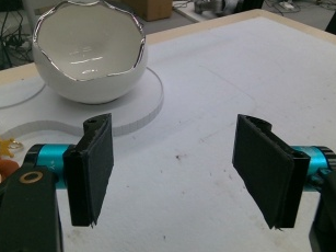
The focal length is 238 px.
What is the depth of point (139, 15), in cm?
241.2
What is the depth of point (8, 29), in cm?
184.0
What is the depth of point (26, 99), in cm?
30.4
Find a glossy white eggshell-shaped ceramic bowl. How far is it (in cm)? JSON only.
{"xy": [89, 55], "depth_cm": 32.9}
